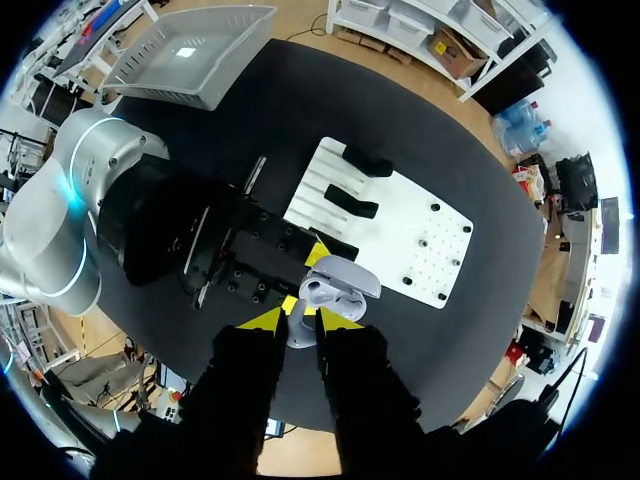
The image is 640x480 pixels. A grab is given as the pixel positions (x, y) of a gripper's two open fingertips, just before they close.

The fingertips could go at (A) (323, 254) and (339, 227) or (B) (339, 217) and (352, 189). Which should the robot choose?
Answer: B

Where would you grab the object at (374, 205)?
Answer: [[340, 218], [353, 189]]

